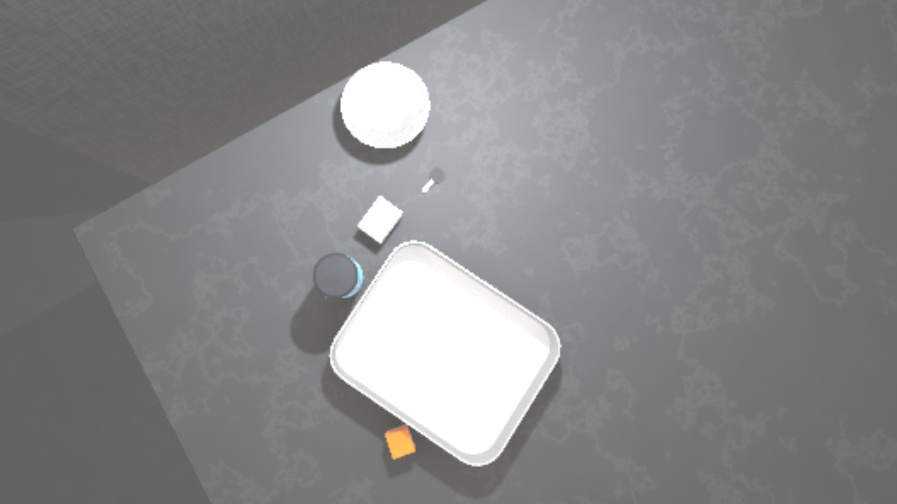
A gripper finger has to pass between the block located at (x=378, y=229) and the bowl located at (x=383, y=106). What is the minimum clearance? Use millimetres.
77
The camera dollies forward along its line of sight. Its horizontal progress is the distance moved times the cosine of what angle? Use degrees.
84
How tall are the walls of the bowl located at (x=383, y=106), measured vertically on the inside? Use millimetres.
56
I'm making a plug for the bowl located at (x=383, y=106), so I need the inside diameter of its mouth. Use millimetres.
139
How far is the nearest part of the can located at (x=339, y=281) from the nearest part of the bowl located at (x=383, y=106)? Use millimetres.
178
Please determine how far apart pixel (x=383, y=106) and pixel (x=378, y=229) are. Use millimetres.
215
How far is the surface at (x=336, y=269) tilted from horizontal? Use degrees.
0
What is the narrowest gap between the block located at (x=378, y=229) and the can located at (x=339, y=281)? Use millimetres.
47
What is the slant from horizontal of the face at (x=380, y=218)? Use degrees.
0
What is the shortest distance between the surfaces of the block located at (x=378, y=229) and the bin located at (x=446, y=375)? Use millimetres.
25
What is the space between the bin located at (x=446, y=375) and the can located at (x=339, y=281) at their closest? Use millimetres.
14
